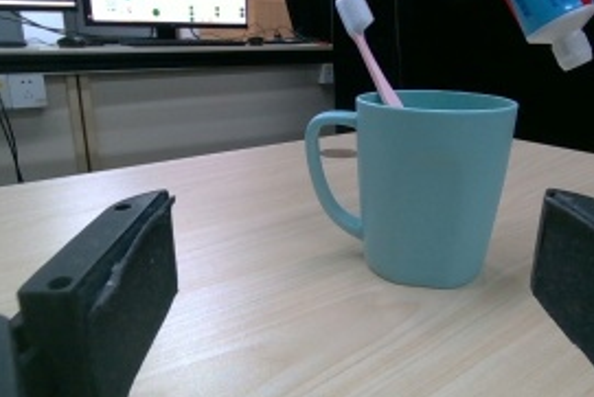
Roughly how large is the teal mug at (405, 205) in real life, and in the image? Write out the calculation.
True span ≈ 12.3 cm
Endpoints: (400, 285), (413, 90)
Span in pixels = √((413 − 400)² + (285 − 90)²) = 195 px
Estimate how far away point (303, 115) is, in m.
1.876
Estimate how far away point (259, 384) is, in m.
0.193
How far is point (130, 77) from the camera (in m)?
1.436
